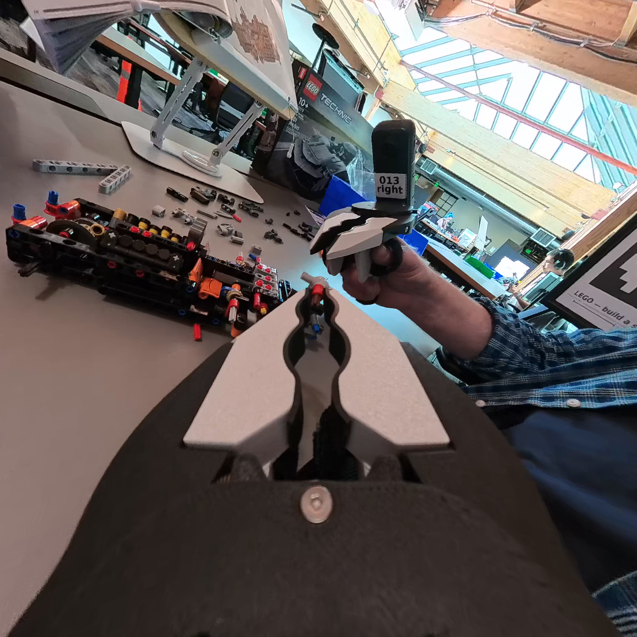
How far does the point at (631, 173) lie from the point of view of this shot, in cm? Number only.
408.8

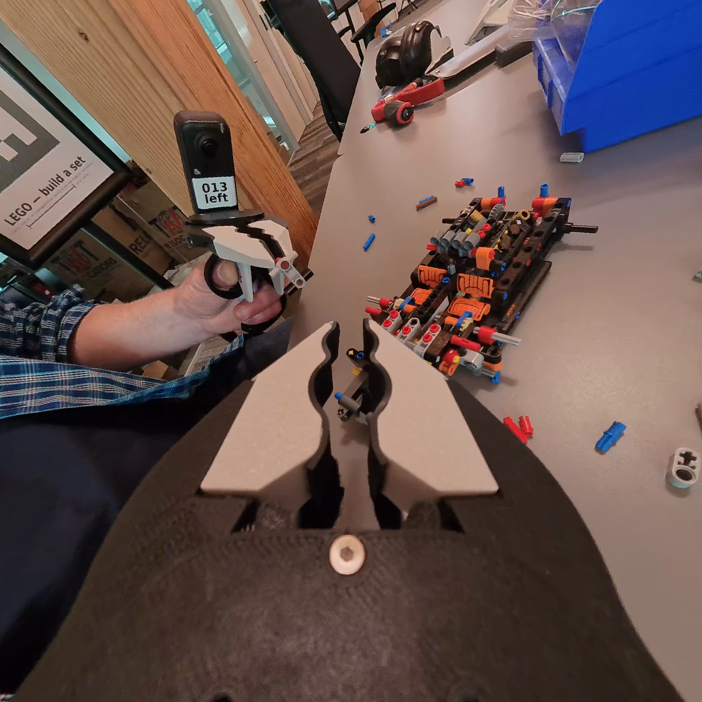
How far does the point at (481, 211) lie from the point of view of this shot, in cm? Number only.
25.8

